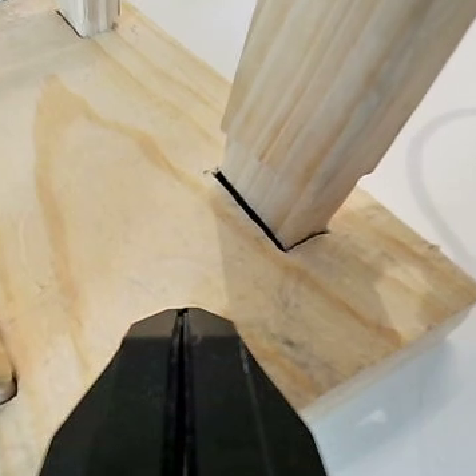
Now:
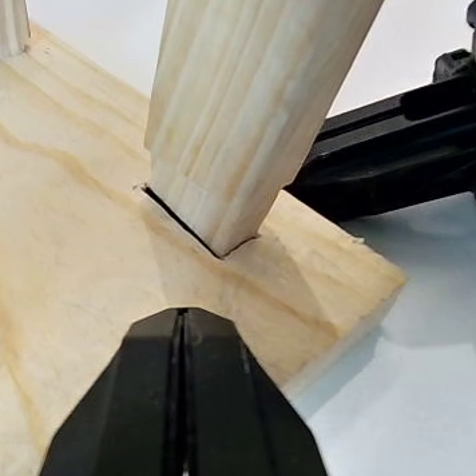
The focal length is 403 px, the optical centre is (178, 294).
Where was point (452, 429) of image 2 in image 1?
out of view
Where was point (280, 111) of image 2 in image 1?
moved
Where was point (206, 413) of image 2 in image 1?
on the gripper
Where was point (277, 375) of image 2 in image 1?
on the gripper
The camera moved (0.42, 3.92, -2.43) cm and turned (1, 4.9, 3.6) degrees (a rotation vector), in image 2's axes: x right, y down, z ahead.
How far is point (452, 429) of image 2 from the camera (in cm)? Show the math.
Match in image 1: out of view, so can't triangulate
Estimated depth ≈ 12.0 cm
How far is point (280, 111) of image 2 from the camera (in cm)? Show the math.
Match in image 1: it moved, so can't triangulate
Estimated depth ≈ 8.6 cm
